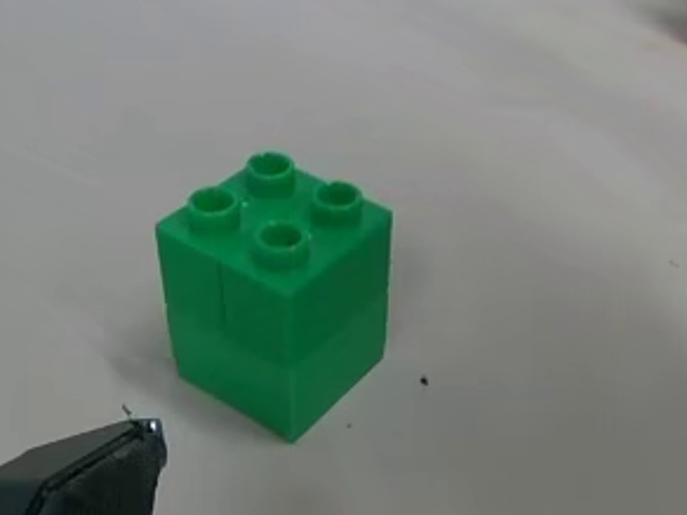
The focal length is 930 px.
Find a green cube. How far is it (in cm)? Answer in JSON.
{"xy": [276, 290], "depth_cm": 15.6}
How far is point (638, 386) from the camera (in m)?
0.201
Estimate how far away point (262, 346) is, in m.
0.167
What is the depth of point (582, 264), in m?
0.227
